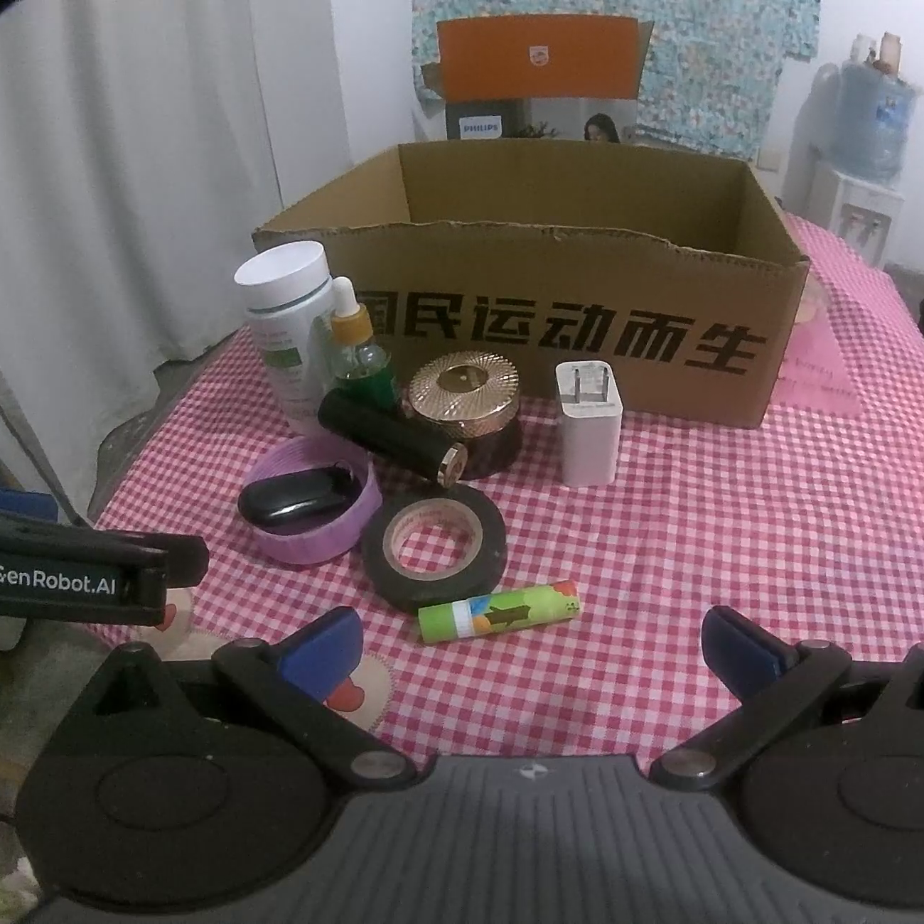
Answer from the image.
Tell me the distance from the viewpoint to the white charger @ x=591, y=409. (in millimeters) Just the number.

237

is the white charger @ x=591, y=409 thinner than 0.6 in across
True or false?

False

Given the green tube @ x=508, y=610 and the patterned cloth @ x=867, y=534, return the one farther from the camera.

patterned cloth

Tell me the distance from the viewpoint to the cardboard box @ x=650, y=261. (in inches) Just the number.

8.9

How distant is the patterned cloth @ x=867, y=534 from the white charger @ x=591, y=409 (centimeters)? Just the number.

16.0

